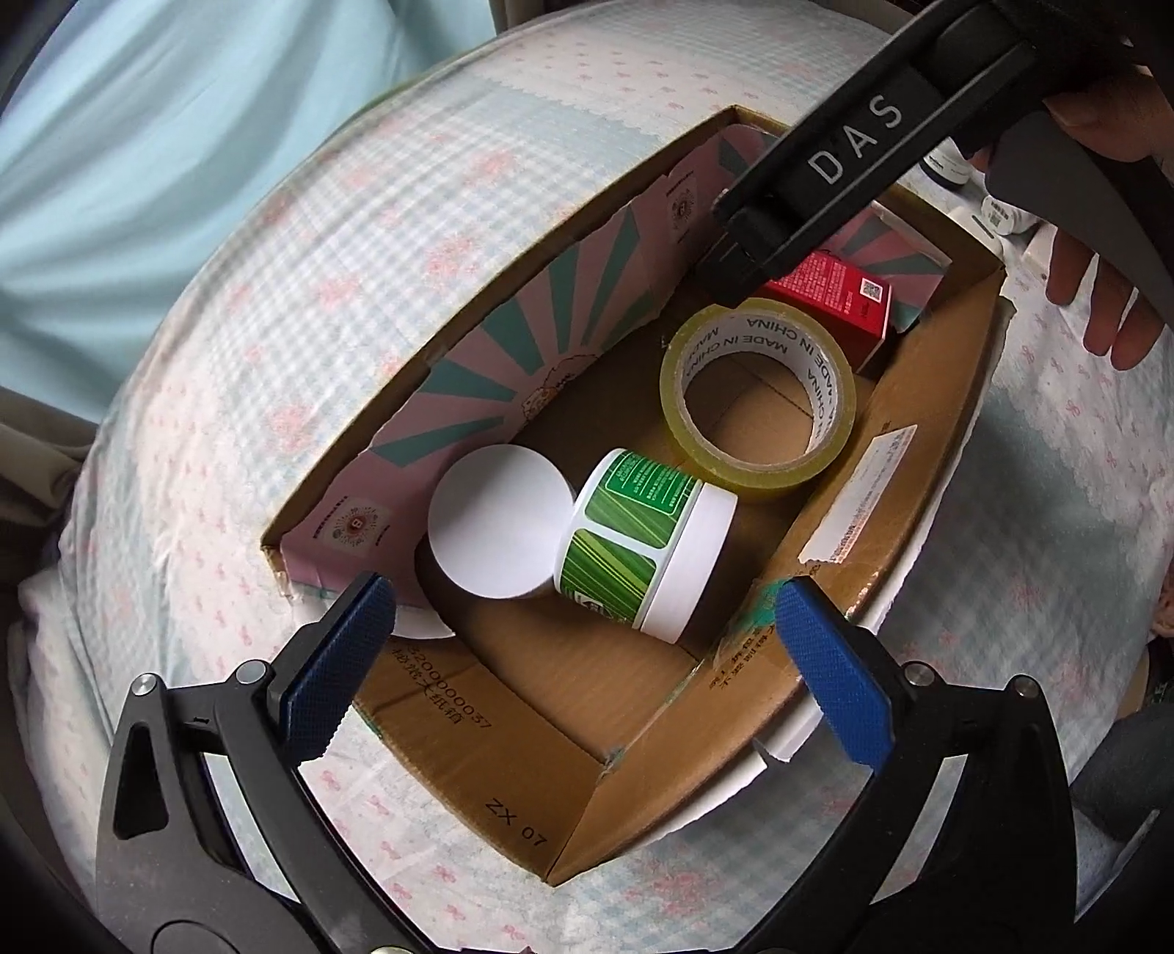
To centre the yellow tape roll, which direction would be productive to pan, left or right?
right
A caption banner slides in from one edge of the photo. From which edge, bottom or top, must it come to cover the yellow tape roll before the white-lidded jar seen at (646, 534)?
top
